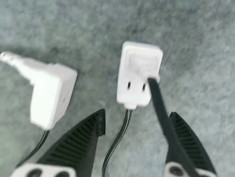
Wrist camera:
Euclidean the surface at (x=163, y=140)–the plug at (x=51, y=94) (cm)	12.3
estimated depth of the plug at (x=51, y=94) (cm)	12.2
the surface at (x=41, y=98) camera depth (cm)	12.5
